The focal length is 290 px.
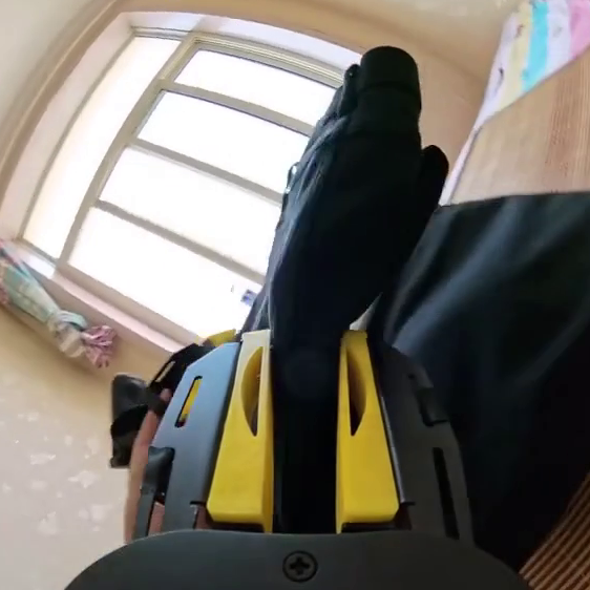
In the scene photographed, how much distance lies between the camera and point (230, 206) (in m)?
1.544

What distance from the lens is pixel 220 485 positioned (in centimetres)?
5.8

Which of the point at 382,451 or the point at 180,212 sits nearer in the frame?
the point at 382,451

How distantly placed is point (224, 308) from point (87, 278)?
3.047 ft

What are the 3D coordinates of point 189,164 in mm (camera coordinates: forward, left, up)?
(1560, 596, 758)

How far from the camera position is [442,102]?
1.241 m

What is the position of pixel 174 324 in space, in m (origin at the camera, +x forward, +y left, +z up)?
(1.518, 0.654, -0.149)

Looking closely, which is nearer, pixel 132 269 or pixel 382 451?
pixel 382 451

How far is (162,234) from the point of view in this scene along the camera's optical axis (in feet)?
5.130

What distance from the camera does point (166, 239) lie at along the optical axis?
5.127 ft

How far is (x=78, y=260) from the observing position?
160.0cm

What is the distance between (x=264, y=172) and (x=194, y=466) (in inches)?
64.75

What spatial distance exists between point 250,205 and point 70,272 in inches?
48.38

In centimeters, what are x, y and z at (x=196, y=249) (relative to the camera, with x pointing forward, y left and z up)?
(154.2, 52.7, 25.4)

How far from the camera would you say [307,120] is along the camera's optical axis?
155.0 centimetres

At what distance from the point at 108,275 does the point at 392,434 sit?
6.261 feet

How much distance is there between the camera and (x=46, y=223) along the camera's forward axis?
164.3 cm

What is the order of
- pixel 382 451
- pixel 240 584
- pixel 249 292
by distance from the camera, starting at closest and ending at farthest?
1. pixel 240 584
2. pixel 382 451
3. pixel 249 292

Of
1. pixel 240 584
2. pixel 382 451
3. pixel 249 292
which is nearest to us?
pixel 240 584

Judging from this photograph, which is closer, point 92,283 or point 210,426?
point 210,426

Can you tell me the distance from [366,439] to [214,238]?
1577 millimetres

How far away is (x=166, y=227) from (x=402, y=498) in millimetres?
1746

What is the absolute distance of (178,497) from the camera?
55 millimetres
